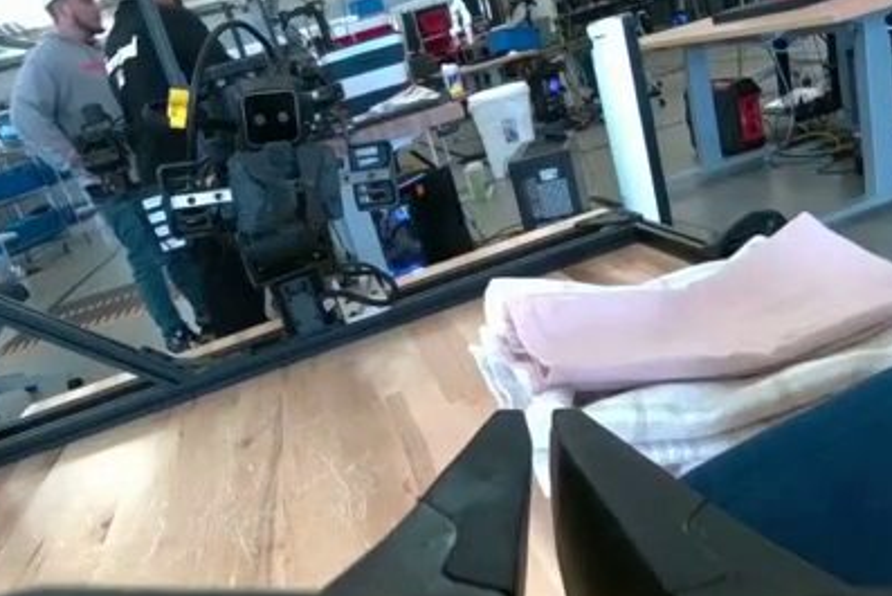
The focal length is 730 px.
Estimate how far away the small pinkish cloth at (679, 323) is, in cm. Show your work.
True size ≈ 24.0 cm
Endpoints: (536, 365), (888, 263)
Apparent size = √((888 − 536)² + (365 − 263)²) = 366 px
Depth = focal length × true size / apparent size = 730 × 24.0 / 366 = 47.9 cm
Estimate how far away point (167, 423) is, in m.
0.659
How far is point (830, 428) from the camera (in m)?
0.197
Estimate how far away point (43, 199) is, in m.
4.020
